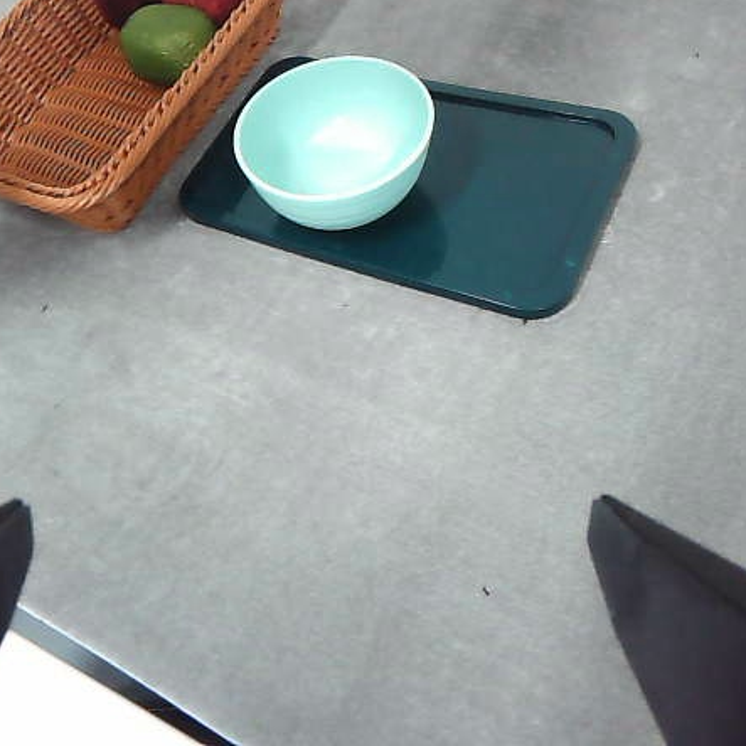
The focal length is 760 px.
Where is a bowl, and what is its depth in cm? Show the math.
Pixel: (334, 138)
Endpoints: (238, 117), (423, 163)
Apparent span = sqrt((423 - 238)**2 + (163 - 117)**2) = 191 px
Actual span ~ 11.9 cm
Distance = focal length * actual span / apparent span = 760 * 11.9 / 191 = 47.4 cm
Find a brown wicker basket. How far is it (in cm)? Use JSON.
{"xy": [79, 106], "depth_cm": 59.1}
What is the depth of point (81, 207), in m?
0.457
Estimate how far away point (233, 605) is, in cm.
36.9
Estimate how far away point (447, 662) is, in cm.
33.8
